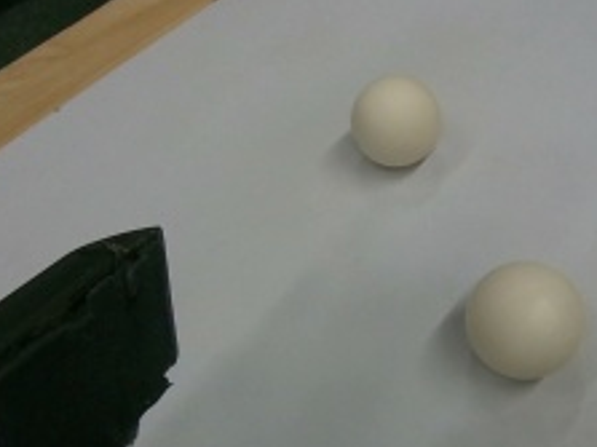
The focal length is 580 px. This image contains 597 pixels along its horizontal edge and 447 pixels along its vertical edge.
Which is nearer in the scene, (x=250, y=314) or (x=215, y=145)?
(x=250, y=314)

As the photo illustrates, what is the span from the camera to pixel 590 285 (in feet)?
0.695

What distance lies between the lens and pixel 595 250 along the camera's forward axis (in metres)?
0.220

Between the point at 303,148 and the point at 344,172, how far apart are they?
0.027 m

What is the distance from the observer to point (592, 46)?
289 millimetres

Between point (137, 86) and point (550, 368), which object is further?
point (137, 86)

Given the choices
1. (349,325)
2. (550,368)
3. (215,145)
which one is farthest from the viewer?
(215,145)

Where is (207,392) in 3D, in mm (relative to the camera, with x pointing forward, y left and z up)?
(224, 33, -63)

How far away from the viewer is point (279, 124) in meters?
0.302

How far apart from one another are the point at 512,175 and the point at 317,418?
0.135 m

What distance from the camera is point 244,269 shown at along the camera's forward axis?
0.832 ft

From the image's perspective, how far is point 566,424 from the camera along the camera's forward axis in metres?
0.185

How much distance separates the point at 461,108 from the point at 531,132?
0.123ft

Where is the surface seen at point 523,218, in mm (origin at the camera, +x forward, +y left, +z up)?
(237, -96, 2)

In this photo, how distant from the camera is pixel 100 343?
3.00 inches

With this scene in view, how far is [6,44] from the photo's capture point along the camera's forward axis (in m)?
1.610

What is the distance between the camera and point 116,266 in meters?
0.081

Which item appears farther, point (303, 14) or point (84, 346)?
point (303, 14)

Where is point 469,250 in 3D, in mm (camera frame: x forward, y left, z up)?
(234, -71, -11)

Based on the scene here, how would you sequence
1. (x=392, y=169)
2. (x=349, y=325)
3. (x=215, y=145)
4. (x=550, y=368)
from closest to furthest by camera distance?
(x=550, y=368) < (x=349, y=325) < (x=392, y=169) < (x=215, y=145)

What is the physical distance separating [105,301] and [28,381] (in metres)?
0.014

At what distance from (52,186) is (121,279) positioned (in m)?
0.249

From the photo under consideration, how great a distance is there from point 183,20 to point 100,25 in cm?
5.9
